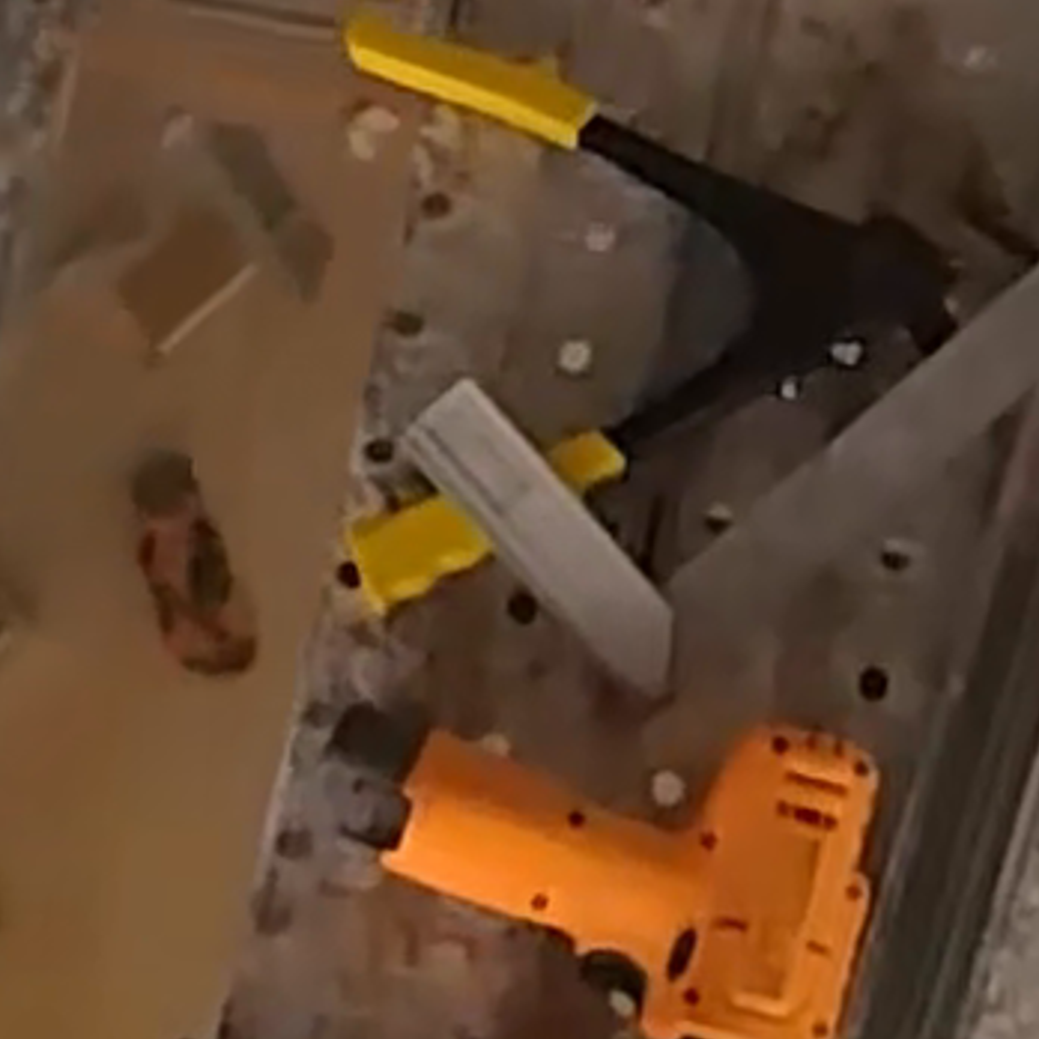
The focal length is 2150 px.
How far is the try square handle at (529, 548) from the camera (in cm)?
80.5
